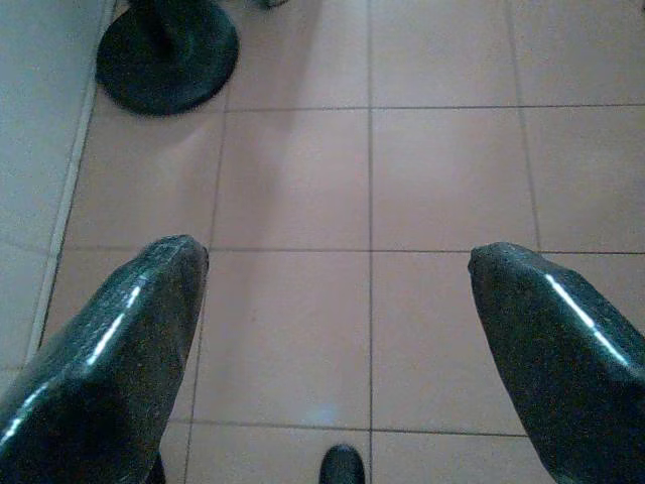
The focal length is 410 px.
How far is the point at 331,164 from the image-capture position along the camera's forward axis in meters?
0.78

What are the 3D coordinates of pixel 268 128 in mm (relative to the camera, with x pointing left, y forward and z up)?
(108, 817, 214)

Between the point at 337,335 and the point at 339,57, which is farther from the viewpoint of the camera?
the point at 339,57

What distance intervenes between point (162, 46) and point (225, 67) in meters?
0.13

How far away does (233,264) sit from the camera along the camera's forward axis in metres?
0.74

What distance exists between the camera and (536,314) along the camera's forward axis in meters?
0.07

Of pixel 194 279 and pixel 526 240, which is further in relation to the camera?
pixel 526 240

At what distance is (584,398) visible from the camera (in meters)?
0.06

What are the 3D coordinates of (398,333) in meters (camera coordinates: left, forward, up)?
(-0.125, 0.677, -0.160)

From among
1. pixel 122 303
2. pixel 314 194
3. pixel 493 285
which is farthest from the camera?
pixel 314 194

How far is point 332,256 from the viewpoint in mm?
728

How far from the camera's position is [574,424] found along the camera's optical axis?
0.06 m

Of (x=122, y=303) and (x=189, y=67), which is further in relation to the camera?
(x=189, y=67)

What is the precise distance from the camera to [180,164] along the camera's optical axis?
817 millimetres

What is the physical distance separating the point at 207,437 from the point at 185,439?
3.5 centimetres

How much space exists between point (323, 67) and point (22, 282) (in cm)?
68.2

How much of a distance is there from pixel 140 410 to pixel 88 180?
0.90 m

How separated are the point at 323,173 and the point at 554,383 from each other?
0.72m

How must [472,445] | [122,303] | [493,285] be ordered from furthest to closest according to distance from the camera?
1. [472,445]
2. [493,285]
3. [122,303]

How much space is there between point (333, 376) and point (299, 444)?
11.3 cm

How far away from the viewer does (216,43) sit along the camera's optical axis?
84.5 centimetres

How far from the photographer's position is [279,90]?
84.0 cm

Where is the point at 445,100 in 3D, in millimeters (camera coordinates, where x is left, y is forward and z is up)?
(-239, 795, 263)
